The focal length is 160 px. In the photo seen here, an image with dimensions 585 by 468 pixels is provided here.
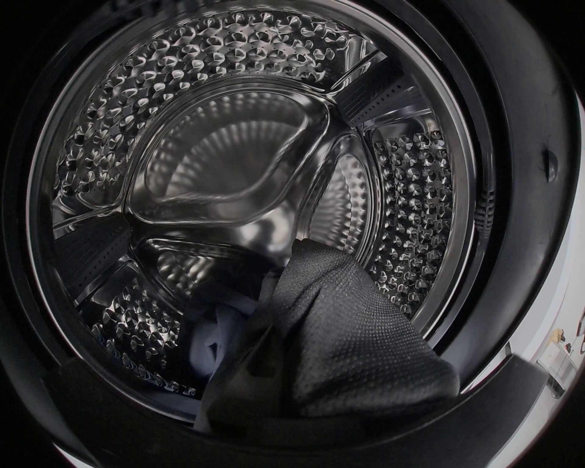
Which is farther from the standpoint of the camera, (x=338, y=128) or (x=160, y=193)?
(x=338, y=128)

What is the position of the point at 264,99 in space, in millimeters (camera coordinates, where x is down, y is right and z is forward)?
(-211, -44, 200)

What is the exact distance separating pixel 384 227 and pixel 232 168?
31.4 cm

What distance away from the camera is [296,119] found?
22.6 cm

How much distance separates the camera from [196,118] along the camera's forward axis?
0.183 metres

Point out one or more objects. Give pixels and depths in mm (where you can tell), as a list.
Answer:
- dark garment (342, 341)
- pale cloth (213, 341): 154 mm

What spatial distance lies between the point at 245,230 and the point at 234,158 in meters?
0.111

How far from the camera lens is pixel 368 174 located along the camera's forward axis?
29.7cm

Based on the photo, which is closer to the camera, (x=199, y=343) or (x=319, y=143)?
(x=199, y=343)

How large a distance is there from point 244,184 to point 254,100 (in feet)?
0.450

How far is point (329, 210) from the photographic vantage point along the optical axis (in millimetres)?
291

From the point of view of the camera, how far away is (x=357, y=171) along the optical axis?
11.50 inches

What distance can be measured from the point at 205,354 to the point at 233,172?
25.1 centimetres

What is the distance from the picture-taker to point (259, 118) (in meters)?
0.213

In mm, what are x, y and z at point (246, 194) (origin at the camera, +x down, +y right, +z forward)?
(-57, -68, 224)

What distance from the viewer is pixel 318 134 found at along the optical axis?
237 mm

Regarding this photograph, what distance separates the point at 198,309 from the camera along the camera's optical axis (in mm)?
180

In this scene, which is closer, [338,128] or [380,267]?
[338,128]
